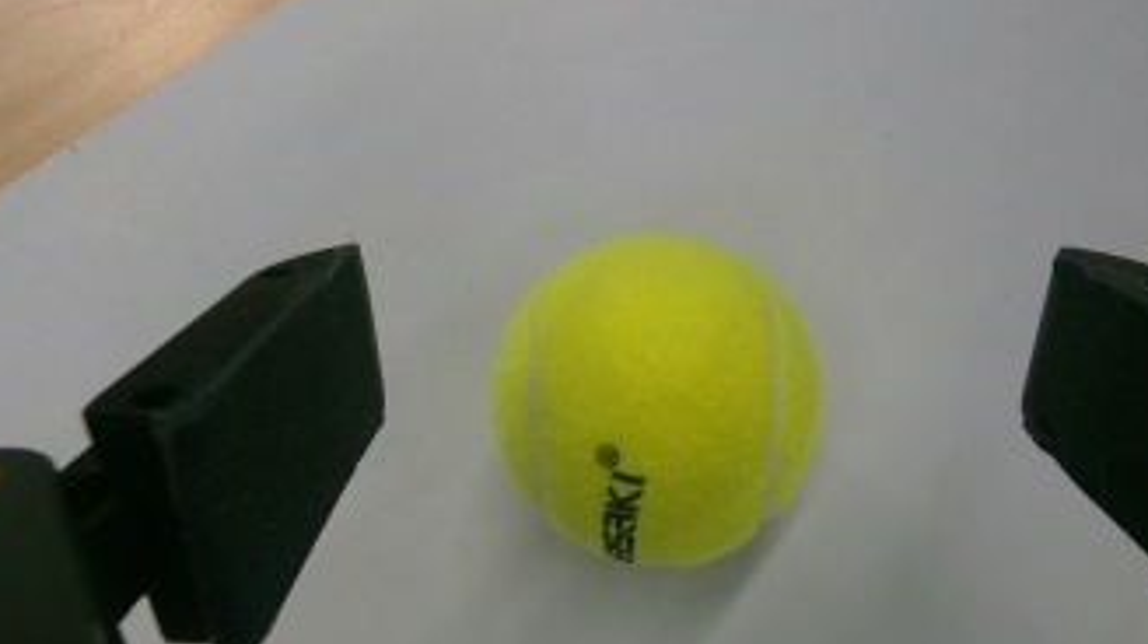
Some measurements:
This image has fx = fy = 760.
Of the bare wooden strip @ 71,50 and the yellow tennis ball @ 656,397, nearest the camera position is the yellow tennis ball.
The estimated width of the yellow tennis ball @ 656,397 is 61 mm.
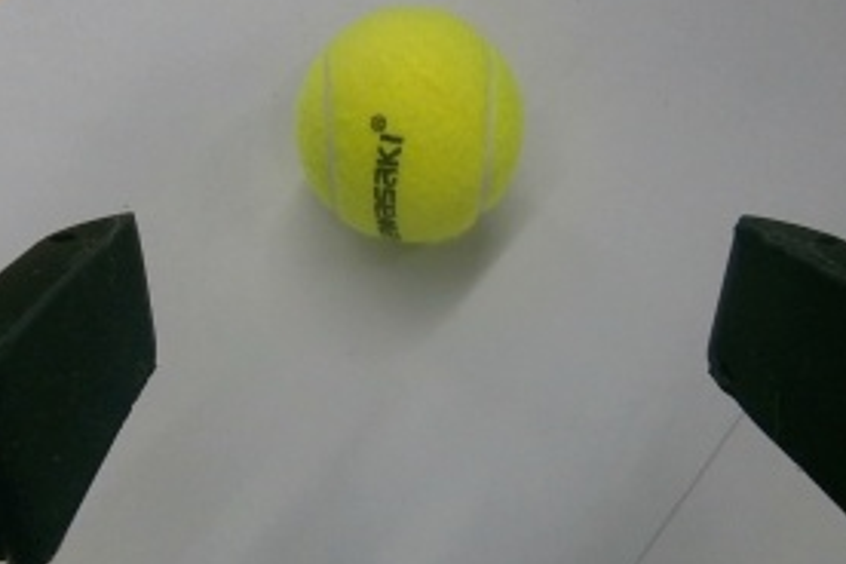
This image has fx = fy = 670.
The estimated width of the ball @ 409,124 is 61 mm.
